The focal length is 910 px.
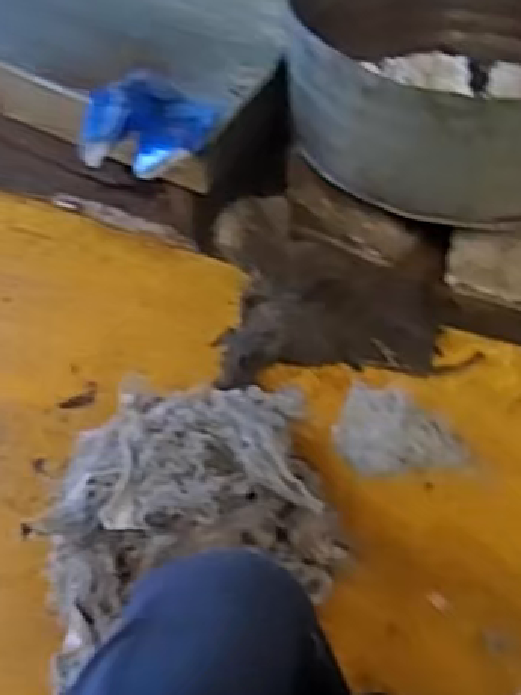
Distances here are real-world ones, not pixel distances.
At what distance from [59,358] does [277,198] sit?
40.5 cm

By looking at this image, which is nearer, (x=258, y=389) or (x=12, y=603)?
(x=12, y=603)

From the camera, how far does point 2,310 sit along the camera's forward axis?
4.636 ft

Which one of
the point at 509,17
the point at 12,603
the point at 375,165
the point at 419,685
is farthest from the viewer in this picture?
the point at 509,17

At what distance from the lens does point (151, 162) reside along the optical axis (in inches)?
49.26

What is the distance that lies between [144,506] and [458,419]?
1.423 feet

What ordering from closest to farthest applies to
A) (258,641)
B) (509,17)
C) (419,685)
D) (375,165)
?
(258,641)
(419,685)
(375,165)
(509,17)

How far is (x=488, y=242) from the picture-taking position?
1248mm

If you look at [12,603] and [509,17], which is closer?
[12,603]

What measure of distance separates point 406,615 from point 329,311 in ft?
1.539

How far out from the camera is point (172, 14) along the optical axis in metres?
1.686

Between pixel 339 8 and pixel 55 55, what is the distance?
48.0 cm

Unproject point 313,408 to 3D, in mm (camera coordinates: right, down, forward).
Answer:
(73, 83, 1226)

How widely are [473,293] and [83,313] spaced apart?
57.2 centimetres

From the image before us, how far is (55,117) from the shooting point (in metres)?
1.499

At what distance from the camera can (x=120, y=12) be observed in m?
1.681

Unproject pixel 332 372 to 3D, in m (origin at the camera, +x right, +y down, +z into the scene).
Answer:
(0.100, 0.035, 1.238)

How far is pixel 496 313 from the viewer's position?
134.7 cm

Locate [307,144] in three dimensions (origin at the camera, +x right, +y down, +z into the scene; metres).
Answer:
(0.071, -0.285, 1.329)

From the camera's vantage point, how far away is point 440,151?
1131 millimetres

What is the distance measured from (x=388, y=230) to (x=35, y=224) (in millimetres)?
561

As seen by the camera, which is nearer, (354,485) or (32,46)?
(354,485)

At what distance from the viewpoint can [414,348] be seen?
4.174 ft
